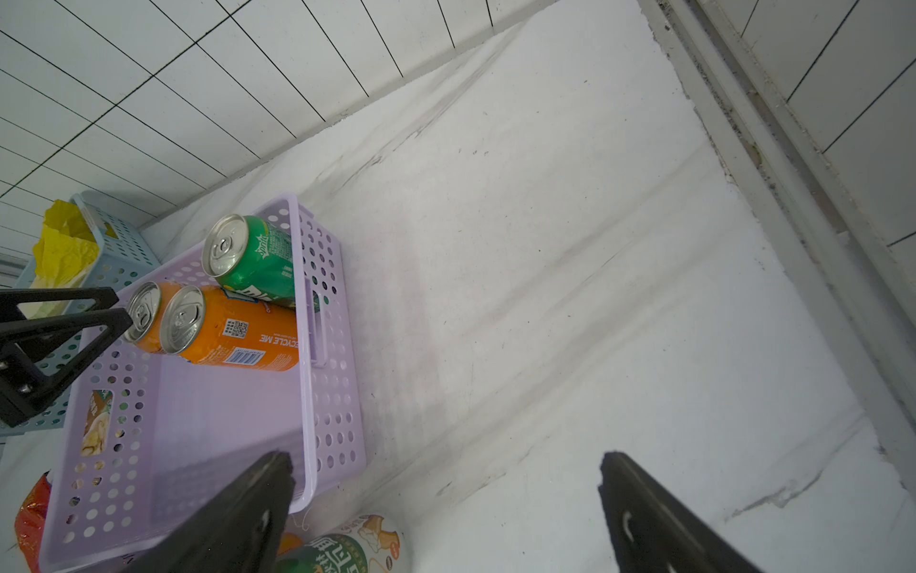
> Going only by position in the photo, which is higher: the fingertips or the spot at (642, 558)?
In the photo, the fingertips appear higher than the spot at (642, 558).
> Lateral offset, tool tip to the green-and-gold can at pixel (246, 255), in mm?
169 mm to the left, roughly.
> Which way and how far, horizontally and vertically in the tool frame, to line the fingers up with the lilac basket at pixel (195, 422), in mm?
You'd move 307 mm to the left and 224 mm down.
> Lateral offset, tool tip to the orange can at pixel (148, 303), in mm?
279 mm to the left, roughly.
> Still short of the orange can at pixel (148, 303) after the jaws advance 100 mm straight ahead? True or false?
true
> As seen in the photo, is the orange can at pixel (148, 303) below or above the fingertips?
In the photo, the orange can at pixel (148, 303) is above the fingertips.
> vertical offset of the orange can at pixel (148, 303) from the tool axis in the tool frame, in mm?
In the gripper's frame, the vertical correction needed to align with the orange can at pixel (148, 303) is 58 mm down.
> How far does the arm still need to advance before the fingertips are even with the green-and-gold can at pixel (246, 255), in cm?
Roughly 18.6 cm ahead of the tips.
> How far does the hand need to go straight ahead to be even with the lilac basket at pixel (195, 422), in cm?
Something like 21.4 cm.
